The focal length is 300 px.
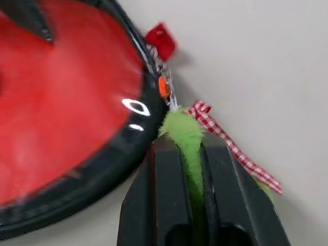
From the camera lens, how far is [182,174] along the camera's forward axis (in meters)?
0.07

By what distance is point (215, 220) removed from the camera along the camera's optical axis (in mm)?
64

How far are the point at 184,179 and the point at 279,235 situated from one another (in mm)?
22

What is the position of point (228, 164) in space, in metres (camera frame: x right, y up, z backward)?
(0.015, -0.010, -0.073)

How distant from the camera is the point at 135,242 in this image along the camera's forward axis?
0.06 meters

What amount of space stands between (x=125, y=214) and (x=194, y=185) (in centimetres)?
1.9

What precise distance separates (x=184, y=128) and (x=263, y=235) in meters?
0.04

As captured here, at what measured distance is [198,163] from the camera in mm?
78

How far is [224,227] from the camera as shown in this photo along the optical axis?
0.06 meters

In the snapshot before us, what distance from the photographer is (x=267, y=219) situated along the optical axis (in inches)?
2.52

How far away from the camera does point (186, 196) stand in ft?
0.22

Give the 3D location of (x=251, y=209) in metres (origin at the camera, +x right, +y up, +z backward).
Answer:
(0.018, -0.018, -0.065)

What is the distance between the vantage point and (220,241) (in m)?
0.06

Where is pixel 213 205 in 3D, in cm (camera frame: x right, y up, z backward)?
(1.1, -1.8, -6.6)

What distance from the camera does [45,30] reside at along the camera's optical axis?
18.0 cm
